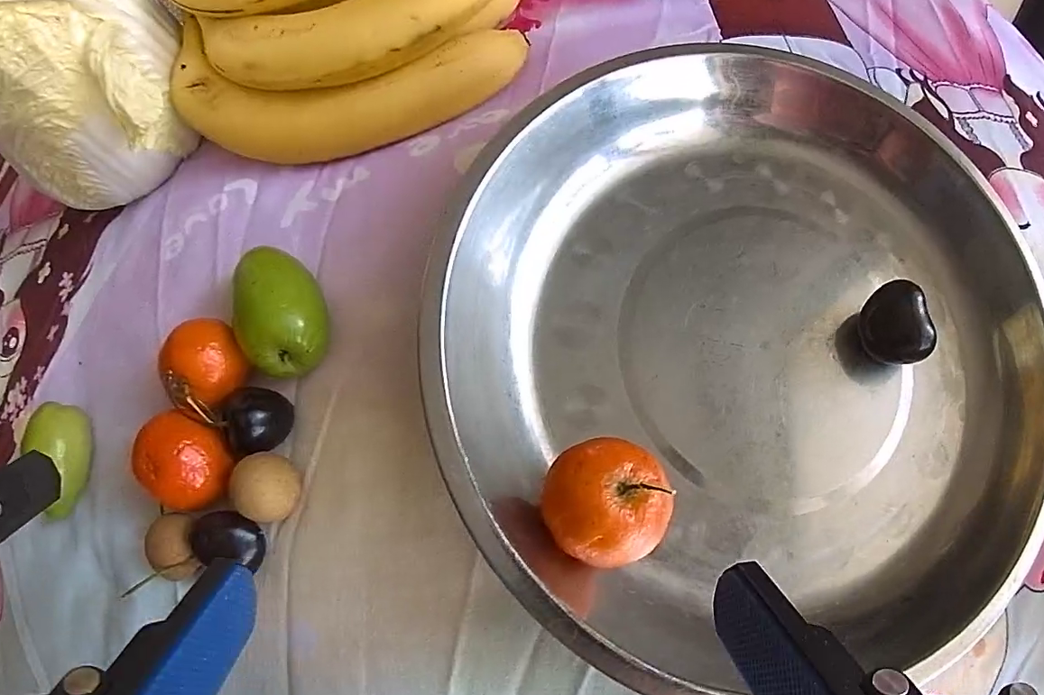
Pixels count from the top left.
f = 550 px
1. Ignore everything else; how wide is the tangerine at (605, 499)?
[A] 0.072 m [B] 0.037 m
[B] 0.037 m
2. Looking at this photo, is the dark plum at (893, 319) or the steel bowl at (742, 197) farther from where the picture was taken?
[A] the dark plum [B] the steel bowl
[B] the steel bowl
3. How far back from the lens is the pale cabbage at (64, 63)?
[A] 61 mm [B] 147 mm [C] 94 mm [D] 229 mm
[B] 147 mm
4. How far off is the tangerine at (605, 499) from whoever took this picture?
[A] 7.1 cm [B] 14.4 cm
[B] 14.4 cm
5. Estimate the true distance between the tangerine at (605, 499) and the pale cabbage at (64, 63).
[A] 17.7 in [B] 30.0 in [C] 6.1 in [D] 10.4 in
[D] 10.4 in
